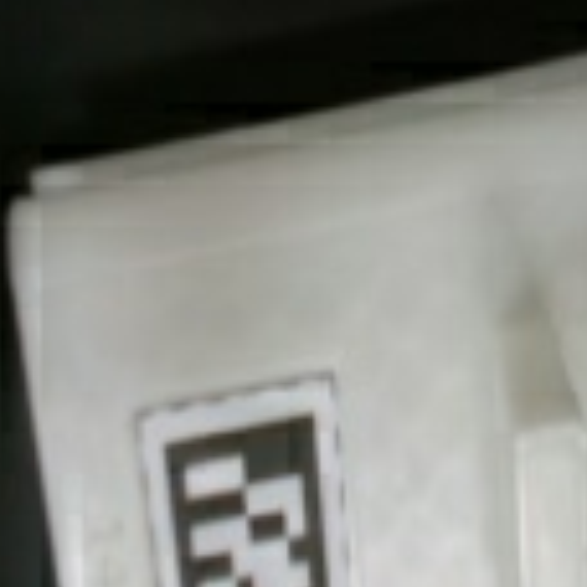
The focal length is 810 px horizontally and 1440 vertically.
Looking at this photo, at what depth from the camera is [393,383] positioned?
0.346 ft

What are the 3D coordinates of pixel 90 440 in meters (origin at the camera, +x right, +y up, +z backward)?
(-0.026, -0.011, -0.110)

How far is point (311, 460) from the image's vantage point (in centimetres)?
10.8

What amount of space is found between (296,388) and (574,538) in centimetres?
3.7

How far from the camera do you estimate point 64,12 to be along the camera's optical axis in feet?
0.366

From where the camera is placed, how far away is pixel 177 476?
110 mm

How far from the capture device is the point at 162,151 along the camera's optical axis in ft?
0.360

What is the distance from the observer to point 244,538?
11.1 cm

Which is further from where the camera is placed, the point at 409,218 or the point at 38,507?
the point at 38,507

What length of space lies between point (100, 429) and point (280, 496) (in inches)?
0.94

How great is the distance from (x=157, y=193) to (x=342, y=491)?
0.107 ft

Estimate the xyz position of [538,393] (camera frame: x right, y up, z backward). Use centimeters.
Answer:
(2.8, -0.7, -9.1)

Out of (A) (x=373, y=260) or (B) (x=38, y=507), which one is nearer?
(A) (x=373, y=260)

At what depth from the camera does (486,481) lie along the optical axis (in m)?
0.107

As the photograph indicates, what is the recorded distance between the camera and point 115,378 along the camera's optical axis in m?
0.108

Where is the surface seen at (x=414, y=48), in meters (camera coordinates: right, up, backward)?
(0.016, 0.019, -0.109)

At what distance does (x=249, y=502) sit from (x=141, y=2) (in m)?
0.040

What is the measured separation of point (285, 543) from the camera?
4.36 inches
